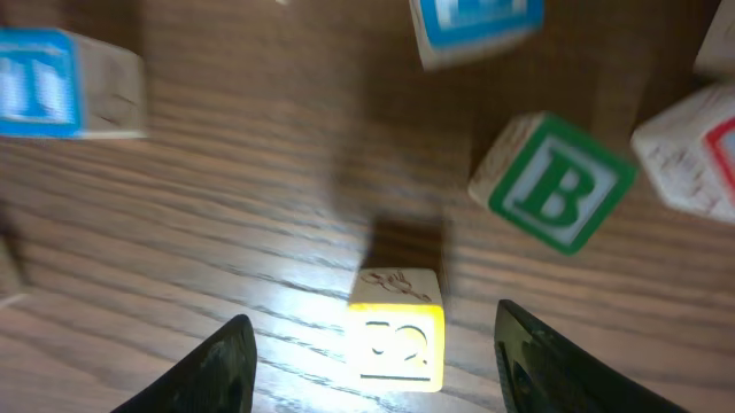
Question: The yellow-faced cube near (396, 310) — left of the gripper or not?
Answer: nope

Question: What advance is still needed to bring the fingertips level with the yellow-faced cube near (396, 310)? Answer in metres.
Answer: 0.018 m

